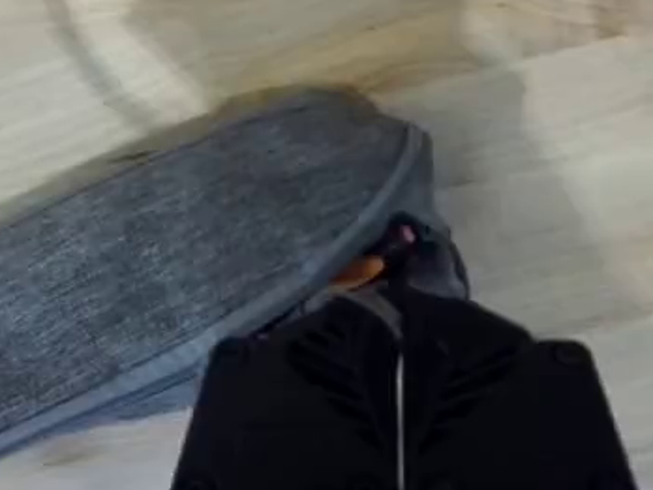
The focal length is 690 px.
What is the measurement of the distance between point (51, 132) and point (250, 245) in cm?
10.3

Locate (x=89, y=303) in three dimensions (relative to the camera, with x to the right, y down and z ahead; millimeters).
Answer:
(-73, 18, 223)

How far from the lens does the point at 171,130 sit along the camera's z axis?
0.891 feet

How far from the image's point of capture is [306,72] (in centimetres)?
26.4

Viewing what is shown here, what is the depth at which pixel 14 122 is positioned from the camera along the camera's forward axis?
0.268 m

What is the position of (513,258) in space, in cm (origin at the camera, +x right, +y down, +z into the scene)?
(8.4, 0.6, 30.2)

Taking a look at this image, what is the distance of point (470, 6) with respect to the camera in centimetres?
25.5

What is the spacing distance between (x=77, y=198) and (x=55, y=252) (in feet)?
0.072

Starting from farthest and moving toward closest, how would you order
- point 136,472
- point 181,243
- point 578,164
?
point 136,472, point 578,164, point 181,243

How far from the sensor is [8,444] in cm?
22.0

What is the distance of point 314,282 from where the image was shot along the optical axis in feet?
0.727

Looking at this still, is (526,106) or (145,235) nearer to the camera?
(145,235)

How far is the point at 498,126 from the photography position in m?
0.275

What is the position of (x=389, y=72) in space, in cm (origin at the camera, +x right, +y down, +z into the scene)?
(2.5, -6.7, 26.5)

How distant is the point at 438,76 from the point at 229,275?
11.6 cm

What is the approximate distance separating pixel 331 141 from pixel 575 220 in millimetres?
129

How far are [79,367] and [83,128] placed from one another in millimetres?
99

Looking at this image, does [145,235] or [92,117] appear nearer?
[145,235]

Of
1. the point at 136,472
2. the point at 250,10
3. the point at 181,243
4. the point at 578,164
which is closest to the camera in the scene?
the point at 181,243

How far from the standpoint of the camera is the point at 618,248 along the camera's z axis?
0.993 ft

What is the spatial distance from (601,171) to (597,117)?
25 mm

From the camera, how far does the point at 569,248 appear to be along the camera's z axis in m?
0.302

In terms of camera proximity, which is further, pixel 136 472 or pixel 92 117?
pixel 136 472
